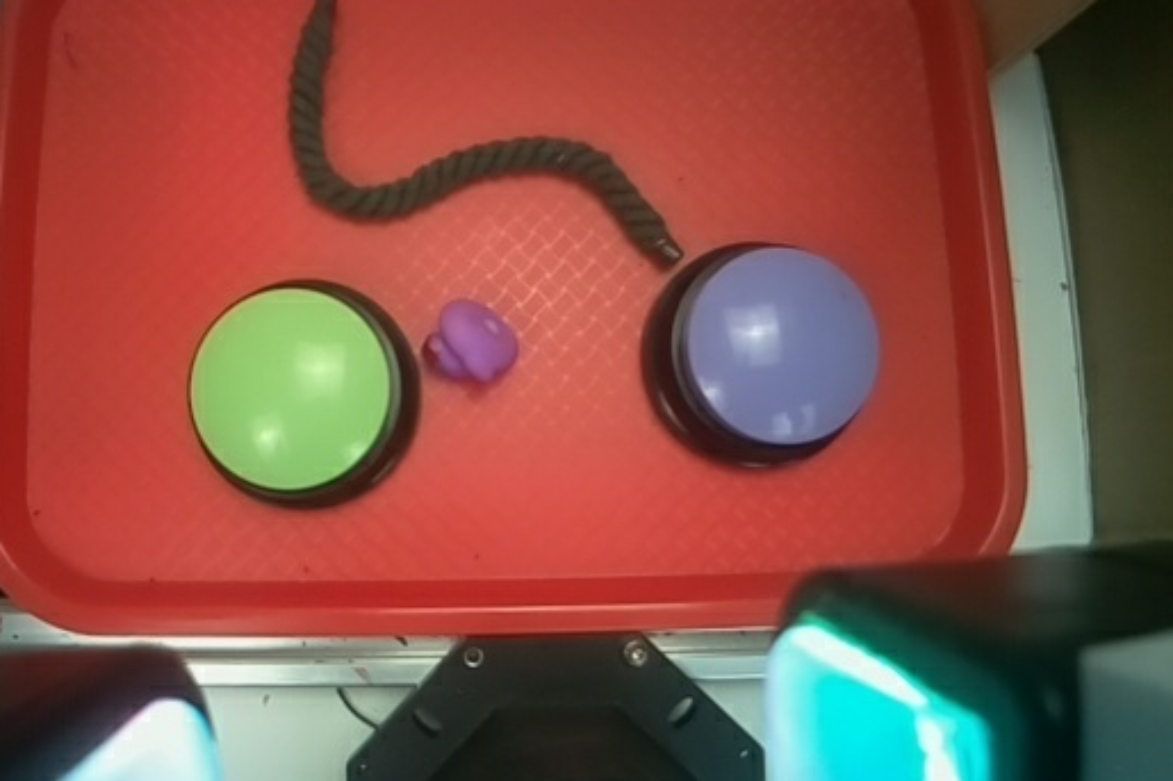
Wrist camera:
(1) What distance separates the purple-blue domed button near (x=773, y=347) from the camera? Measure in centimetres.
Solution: Approximately 26.5 centimetres.
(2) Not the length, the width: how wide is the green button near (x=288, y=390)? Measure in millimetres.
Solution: Best guess: 74 millimetres.
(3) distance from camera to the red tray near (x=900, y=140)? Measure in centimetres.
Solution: Its depth is about 31.3 centimetres.
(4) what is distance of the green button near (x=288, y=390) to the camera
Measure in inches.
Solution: Depth: 10.4 inches.
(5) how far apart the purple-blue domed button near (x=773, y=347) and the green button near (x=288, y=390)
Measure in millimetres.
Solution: About 172 millimetres.
